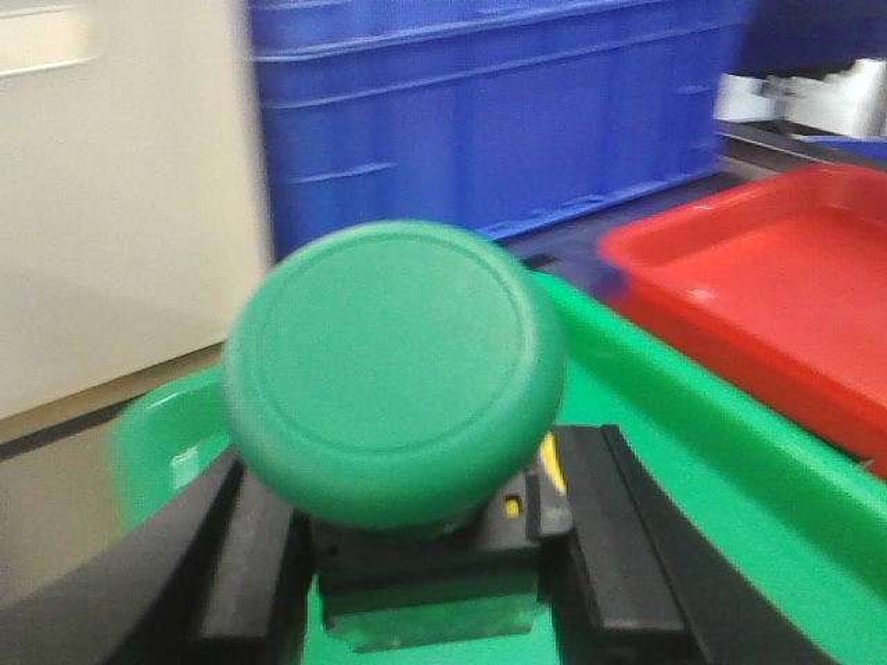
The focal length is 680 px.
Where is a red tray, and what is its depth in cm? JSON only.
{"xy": [758, 277], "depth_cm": 46.0}
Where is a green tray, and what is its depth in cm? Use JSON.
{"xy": [796, 516], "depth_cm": 27.7}
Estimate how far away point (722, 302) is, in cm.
43.8
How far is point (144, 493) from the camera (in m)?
0.295
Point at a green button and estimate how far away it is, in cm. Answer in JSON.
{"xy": [392, 367], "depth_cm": 7.1}
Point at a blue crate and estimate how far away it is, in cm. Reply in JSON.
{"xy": [503, 123], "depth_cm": 49.9}
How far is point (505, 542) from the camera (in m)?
0.088
